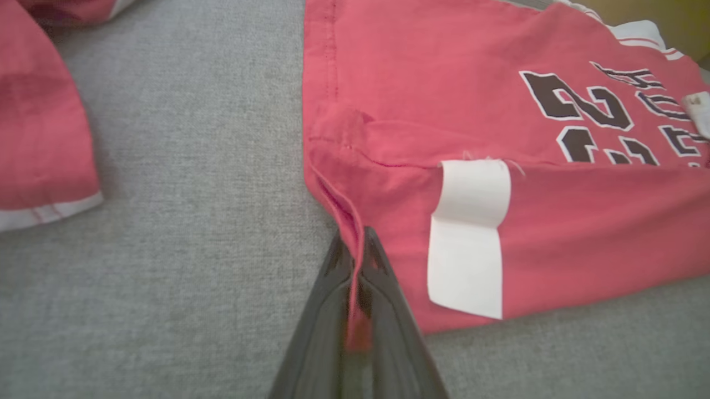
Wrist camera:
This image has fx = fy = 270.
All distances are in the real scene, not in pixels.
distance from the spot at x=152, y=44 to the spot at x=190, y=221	10.2 cm
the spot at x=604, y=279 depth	11.4 cm
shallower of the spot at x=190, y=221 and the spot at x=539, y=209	the spot at x=190, y=221
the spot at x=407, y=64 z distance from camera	15.4 cm
